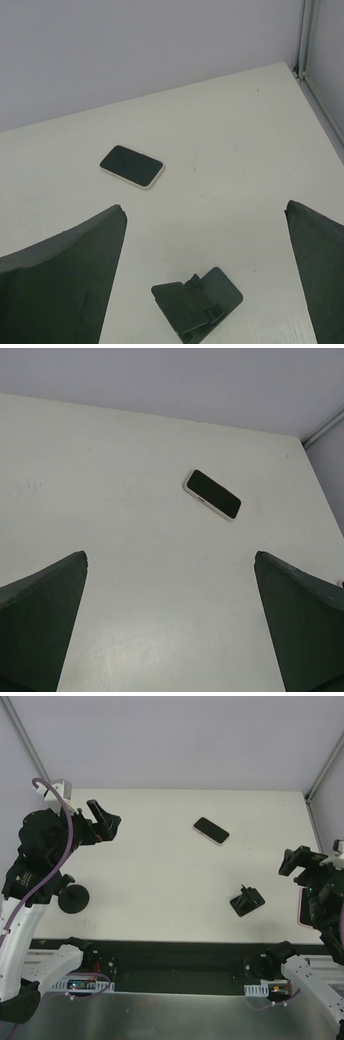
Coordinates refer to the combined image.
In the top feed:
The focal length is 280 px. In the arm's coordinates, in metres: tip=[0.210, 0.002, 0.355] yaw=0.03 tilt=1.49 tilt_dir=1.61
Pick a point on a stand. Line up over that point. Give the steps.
Stand: pixel (197, 300)
Spot straight below the gripper: (242, 313)
Gap right in the image ≈ -0.058 m
Gap up in the image ≈ 0.007 m
Image right, in the arm's axes = (cos(yaw), sin(yaw)) = (cos(0.03), sin(0.03)) = (1.000, 0.030)
Image up, in the arm's axes = (-sin(yaw), cos(yaw)) = (-0.030, 1.000)
Move = gap right · image right + gap up · image up = -0.058 · (1.000, 0.030) + 0.007 · (-0.030, 1.000) = (-0.058, 0.005) m
Goal = tip + move = (0.210, 0.002) + (-0.058, 0.005) = (0.152, 0.007) m
Length of the move = √((-0.058)² + 0.005²) = 0.058 m
Lined up before moving (within 0.02 m)? 0.058 ≥ 0.02, so no
